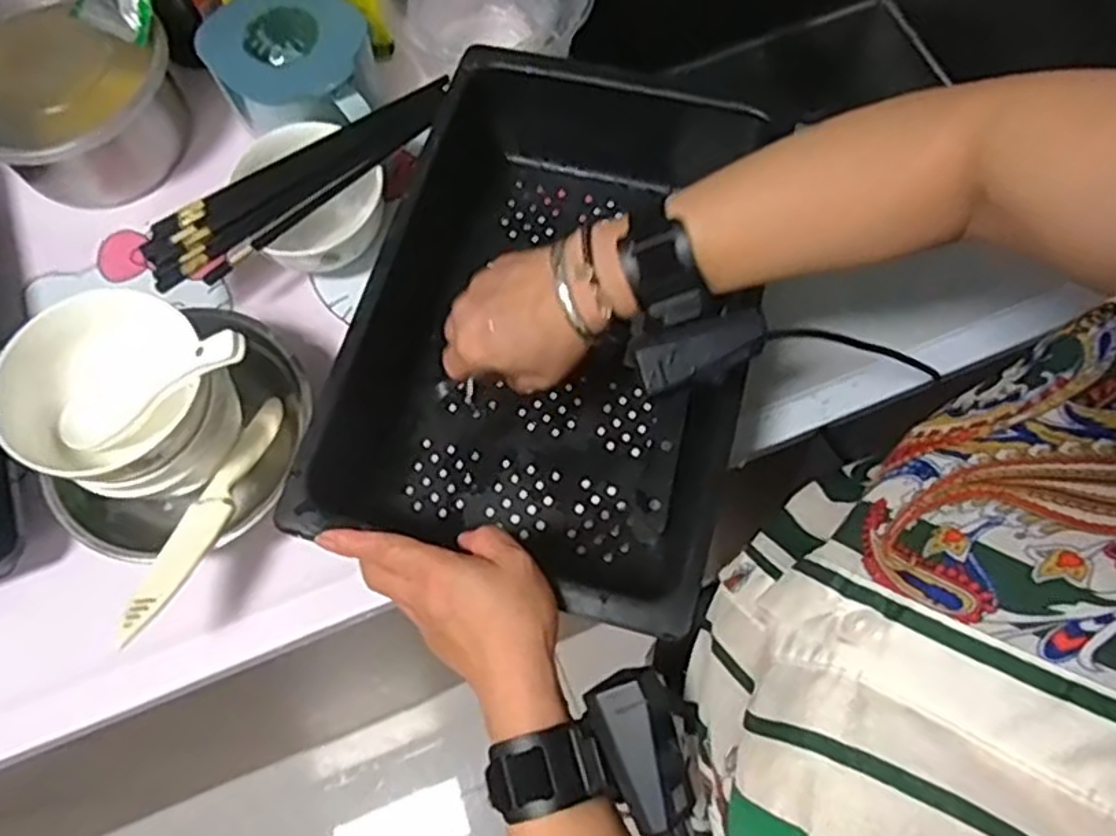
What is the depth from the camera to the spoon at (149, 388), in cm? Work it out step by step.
Edge pixels: (62, 442), (230, 329)
Actual size across the line of sight ≈ 11.8 cm
Size in the image = √((230 − 62)² + (442 − 329)²) = 202 px
Focal length ≈ 810 px
Depth = focal length × actual size ÷ size in the image = 810 × 11.8 ÷ 202 = 47.3 cm
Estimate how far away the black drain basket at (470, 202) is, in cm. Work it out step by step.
Edge pixels: (708, 96), (562, 608)
Actual size across the line of sight ≈ 37.4 cm
Size in the image = √((708 − 562)² + (608 − 96)²) = 532 px
Depth = focal length × actual size ÷ size in the image = 810 × 37.4 ÷ 532 = 56.9 cm
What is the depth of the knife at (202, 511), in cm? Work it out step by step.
Edge pixels: (282, 404), (119, 648)
Actual size across the line of sight ≈ 18.3 cm
Size in the image = √((282 − 119)² + (648 − 404)²) = 293 px
Depth = focal length × actual size ÷ size in the image = 810 × 18.3 ÷ 293 = 50.6 cm
